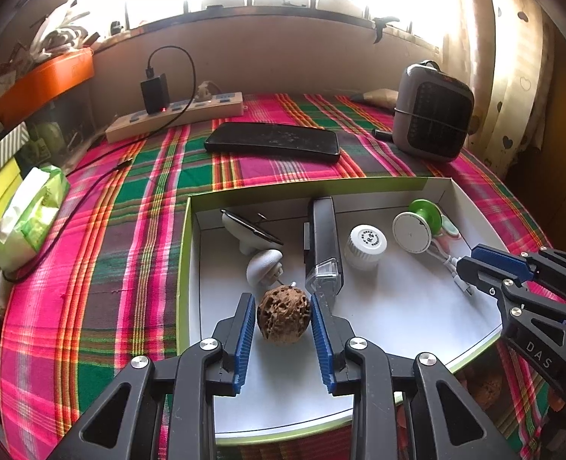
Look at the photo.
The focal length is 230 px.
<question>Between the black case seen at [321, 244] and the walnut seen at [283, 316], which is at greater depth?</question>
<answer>The black case.</answer>
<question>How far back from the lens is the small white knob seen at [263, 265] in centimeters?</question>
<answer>12.7 cm.</answer>
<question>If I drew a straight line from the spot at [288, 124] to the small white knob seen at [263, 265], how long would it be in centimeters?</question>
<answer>26.4 cm.</answer>
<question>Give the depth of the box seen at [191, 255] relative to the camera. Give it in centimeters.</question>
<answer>13.5 cm.</answer>
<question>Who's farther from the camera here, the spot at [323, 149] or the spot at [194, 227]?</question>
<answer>The spot at [323, 149].</answer>
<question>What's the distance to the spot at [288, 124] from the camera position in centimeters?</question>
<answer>32.2 cm.</answer>
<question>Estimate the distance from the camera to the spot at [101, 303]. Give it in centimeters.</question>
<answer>12.6 cm.</answer>
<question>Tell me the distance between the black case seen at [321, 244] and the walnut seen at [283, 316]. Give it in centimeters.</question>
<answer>5.0 cm.</answer>
